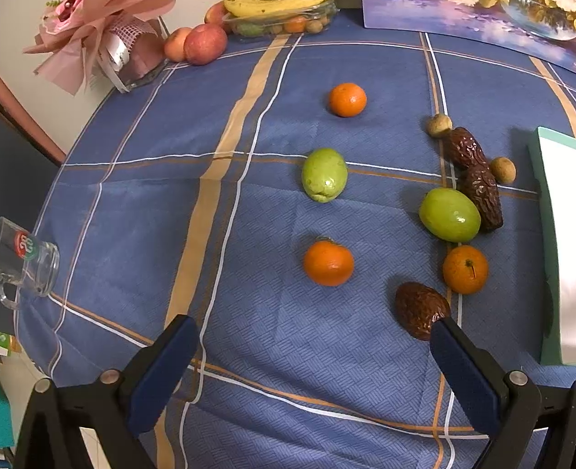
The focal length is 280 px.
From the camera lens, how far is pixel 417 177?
0.226 meters

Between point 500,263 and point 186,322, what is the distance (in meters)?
0.226

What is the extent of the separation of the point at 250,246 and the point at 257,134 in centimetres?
12.9

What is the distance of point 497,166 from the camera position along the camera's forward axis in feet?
0.632

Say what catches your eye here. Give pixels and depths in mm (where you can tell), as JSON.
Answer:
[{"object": "oranges", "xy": [328, 264], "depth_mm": 187}, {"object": "blue plaid tablecloth", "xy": [261, 347], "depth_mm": 203}, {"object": "mug", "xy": [20, 263]}, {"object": "dried dates", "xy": [480, 188], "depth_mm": 180}, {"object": "green fruits", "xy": [450, 216], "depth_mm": 176}]

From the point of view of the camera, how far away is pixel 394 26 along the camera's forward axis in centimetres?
32.6

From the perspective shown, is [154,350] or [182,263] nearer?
[154,350]

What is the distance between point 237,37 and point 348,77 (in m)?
0.250

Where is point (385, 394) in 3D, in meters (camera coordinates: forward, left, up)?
(0.166, -0.067, -0.114)

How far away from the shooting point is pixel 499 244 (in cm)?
18.4

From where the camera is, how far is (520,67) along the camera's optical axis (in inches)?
9.77

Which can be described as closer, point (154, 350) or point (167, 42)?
point (154, 350)

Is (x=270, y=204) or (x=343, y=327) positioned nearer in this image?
(x=343, y=327)

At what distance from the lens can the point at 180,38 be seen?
37.4cm

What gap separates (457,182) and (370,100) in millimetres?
133

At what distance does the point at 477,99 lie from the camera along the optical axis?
242 millimetres

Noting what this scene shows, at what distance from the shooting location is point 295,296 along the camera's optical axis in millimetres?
212

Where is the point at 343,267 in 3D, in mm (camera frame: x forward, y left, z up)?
(188, -38, -23)
